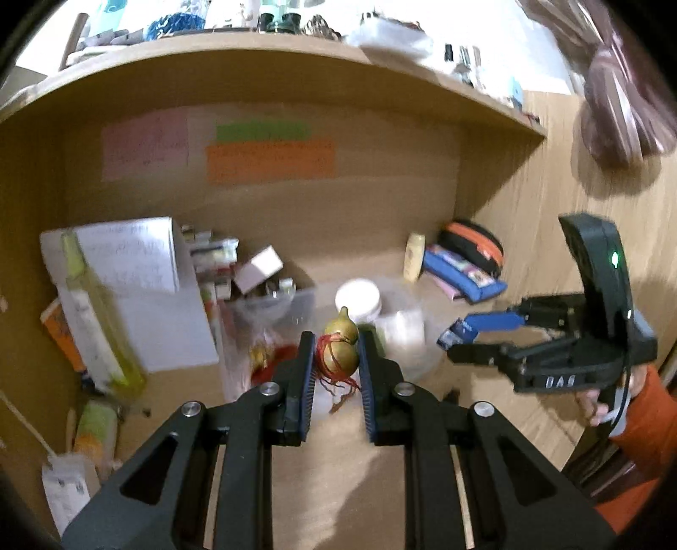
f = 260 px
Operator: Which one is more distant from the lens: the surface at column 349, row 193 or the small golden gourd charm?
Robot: The surface at column 349, row 193
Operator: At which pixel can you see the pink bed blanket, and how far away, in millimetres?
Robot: Not found
